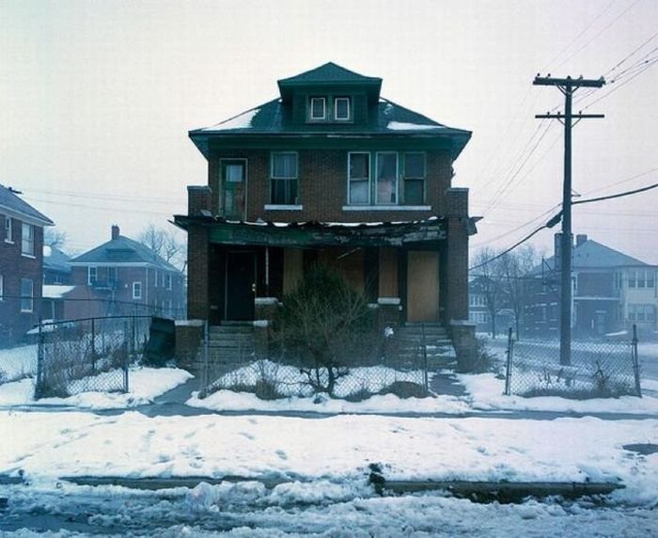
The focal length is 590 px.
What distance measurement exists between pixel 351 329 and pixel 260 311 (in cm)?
313

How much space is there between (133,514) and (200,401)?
5.02 metres

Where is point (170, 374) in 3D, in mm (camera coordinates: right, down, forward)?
(-3833, 2559, 14234)

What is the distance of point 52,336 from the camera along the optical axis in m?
14.3

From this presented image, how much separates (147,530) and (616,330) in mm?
59903

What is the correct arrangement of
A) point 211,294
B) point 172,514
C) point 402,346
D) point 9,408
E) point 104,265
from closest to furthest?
point 172,514 → point 9,408 → point 402,346 → point 211,294 → point 104,265

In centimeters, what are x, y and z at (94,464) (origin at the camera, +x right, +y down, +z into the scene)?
(-279, 232, 701)

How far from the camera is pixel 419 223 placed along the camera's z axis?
17062 mm

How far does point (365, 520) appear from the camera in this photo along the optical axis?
18.1ft

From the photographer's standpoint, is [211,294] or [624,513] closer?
[624,513]

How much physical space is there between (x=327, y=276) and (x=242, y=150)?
22.5 feet

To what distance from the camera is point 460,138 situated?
19.2 meters

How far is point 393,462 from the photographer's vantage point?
7.04 m

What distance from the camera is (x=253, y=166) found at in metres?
19.8

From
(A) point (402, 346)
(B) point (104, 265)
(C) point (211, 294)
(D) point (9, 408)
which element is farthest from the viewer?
(B) point (104, 265)

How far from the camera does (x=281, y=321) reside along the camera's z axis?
15.4m

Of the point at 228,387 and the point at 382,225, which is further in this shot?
the point at 382,225

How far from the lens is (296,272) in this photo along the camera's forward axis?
1923 cm

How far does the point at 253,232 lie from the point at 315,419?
27.8 ft

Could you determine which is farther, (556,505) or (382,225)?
(382,225)

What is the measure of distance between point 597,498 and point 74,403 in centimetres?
877

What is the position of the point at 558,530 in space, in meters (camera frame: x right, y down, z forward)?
(2.10, 2.38, 5.38)

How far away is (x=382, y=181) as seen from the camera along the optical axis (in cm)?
1975
